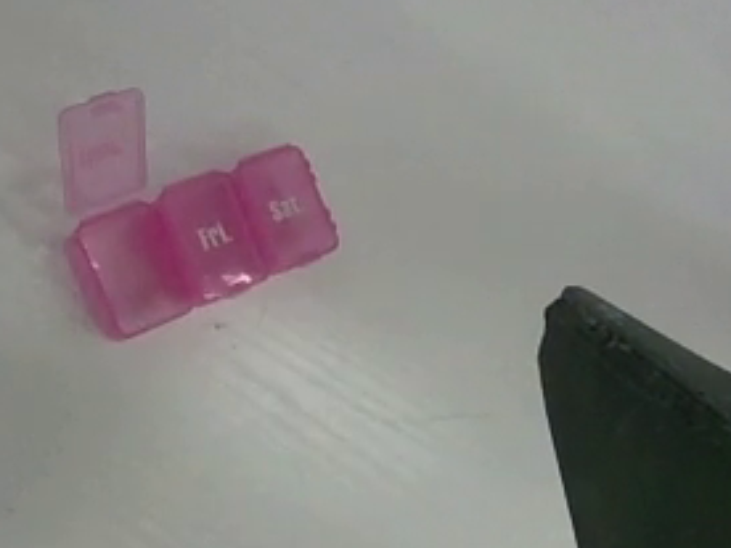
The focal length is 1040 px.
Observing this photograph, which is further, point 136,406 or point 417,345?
point 417,345

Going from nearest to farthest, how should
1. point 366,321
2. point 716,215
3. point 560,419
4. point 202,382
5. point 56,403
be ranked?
point 560,419
point 56,403
point 202,382
point 366,321
point 716,215

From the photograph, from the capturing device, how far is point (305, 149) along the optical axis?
1.234 ft

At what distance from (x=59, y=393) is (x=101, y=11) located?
132 mm

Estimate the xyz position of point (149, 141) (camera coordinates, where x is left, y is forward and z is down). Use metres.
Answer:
(0.074, 0.347, -0.045)

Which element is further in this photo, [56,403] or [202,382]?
[202,382]

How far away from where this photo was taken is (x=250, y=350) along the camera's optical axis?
0.35 m

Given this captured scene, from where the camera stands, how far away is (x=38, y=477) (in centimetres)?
31.0

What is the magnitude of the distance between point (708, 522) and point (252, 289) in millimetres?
266

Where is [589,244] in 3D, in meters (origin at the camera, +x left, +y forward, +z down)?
(-0.089, 0.431, -0.013)

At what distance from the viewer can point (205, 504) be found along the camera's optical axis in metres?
0.34

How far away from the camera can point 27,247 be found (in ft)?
1.05

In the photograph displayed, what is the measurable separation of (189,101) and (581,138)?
6.77 inches

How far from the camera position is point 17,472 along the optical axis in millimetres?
307

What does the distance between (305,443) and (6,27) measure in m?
0.17

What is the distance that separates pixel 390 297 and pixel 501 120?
0.09m

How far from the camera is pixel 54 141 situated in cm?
33.1

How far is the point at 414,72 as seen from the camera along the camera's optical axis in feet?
1.33

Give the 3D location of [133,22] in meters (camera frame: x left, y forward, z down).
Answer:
(0.081, 0.352, -0.088)

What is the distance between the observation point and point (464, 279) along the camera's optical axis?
15.69 inches

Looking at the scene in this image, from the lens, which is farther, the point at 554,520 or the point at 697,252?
the point at 697,252

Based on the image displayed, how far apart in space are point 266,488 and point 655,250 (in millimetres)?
200

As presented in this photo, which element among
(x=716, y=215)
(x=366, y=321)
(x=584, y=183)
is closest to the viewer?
(x=366, y=321)
